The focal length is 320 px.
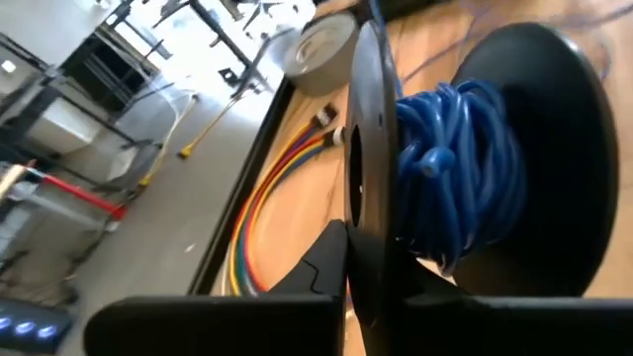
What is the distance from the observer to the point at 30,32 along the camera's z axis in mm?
3415

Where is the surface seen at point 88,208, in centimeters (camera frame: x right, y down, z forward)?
(-207.2, 24.2, 284.4)

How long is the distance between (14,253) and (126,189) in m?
1.46

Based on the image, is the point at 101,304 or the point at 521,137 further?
the point at 101,304

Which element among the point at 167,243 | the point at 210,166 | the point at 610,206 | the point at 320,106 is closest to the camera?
the point at 610,206

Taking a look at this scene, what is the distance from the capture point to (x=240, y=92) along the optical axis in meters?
2.84

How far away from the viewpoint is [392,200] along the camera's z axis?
0.212 ft

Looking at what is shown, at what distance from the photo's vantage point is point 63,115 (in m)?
3.73

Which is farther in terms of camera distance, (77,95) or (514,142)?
(77,95)

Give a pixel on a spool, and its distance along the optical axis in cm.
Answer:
(514, 147), 8.7 cm

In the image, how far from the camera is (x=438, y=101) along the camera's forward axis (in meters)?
0.09

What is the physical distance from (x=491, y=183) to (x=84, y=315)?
274.6 centimetres

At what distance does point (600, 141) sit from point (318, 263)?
69 millimetres

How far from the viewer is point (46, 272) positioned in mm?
2764

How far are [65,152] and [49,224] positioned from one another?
144.9 cm

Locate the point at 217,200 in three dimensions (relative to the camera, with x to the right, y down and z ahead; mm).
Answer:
(-649, 121, 2030)

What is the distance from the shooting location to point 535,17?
361 mm

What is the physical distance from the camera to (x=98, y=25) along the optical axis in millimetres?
3727
